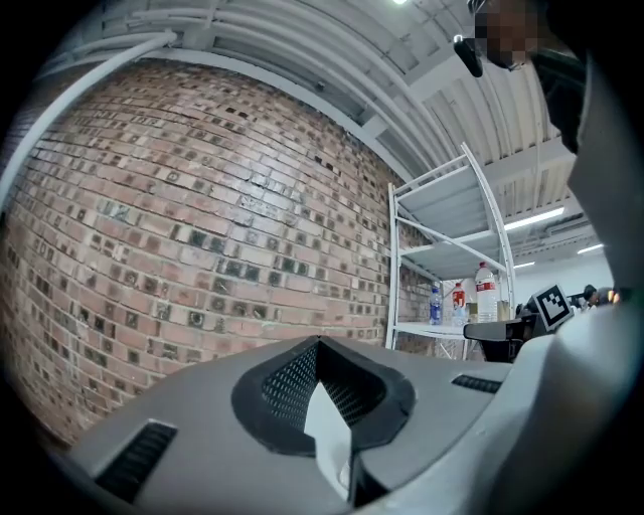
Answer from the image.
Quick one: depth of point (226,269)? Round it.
44 centimeters.
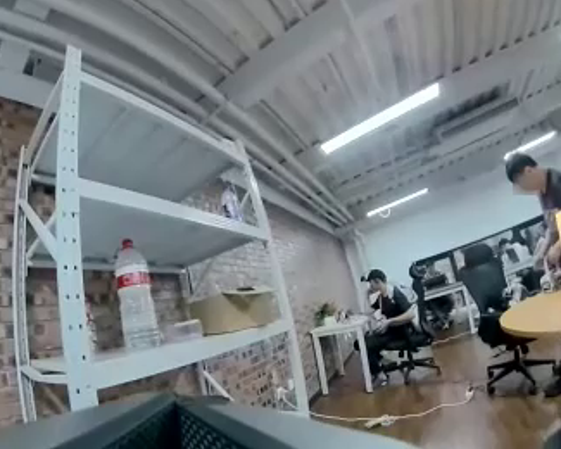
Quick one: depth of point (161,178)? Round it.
128 centimeters.
